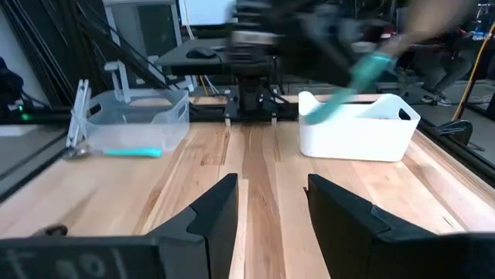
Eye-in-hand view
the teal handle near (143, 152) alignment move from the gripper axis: Left 21.3 cm, down 12.9 cm.
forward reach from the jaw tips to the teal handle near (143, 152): 32.7 cm.
